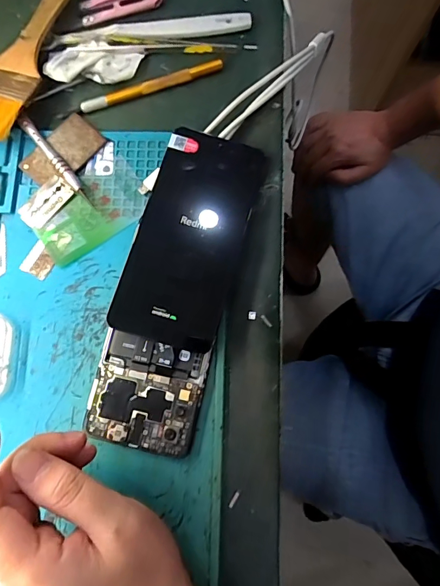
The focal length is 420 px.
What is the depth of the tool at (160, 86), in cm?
33.3
